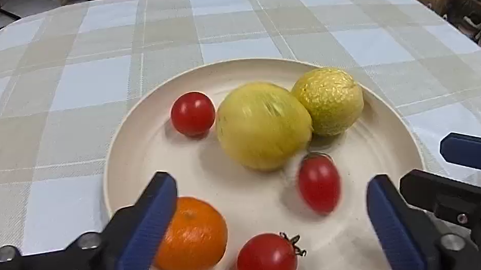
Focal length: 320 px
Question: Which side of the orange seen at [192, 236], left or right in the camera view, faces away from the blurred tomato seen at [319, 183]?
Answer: Left.

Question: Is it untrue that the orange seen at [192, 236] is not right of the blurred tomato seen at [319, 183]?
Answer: No.

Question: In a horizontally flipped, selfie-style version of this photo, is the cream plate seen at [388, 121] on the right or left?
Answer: Left.

